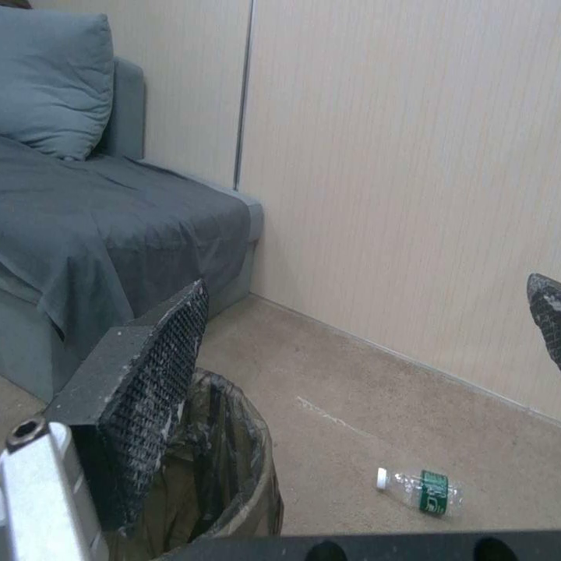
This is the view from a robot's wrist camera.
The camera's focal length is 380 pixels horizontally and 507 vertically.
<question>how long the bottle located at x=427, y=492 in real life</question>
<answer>7.7 in</answer>
